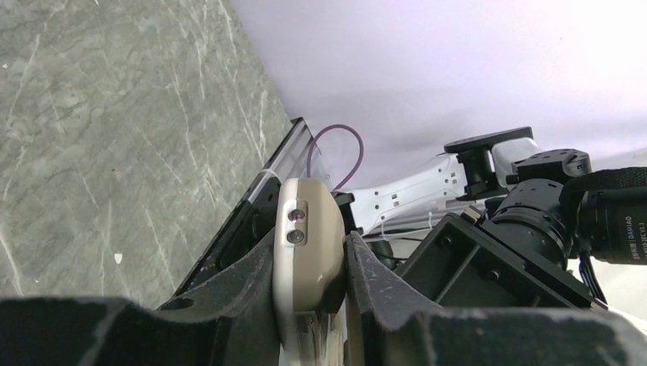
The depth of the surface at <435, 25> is 60 cm.
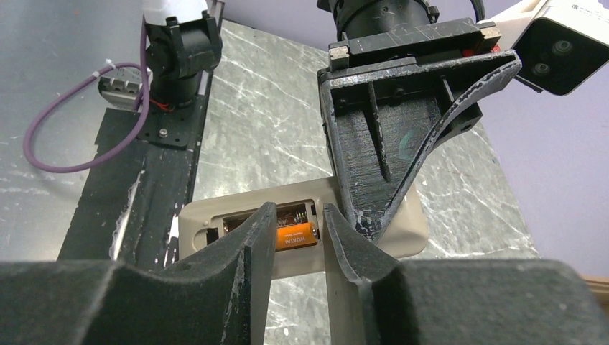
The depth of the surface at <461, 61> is 15 cm.
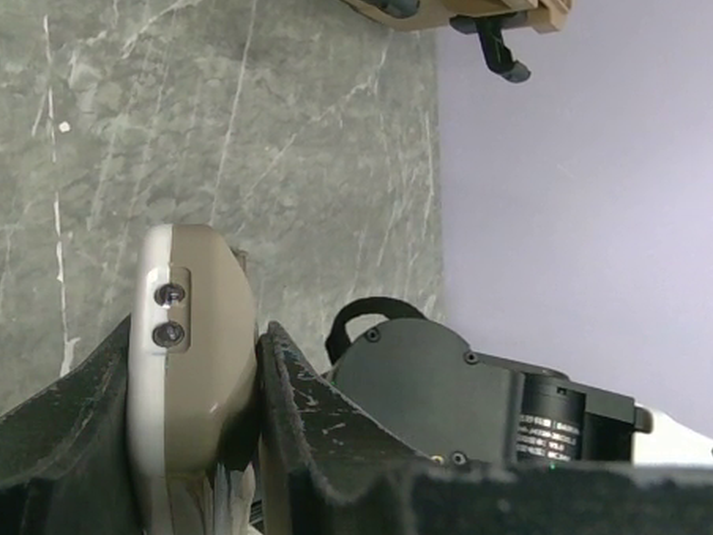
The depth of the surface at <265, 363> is 12 cm.
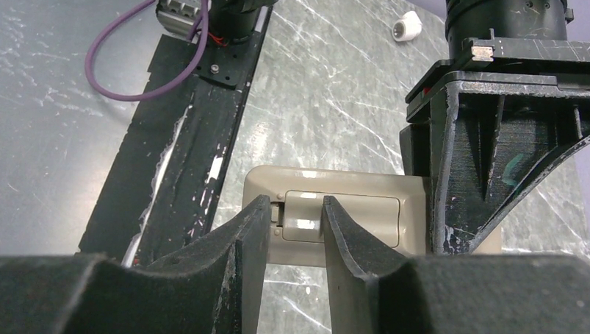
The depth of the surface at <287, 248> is 15 cm.
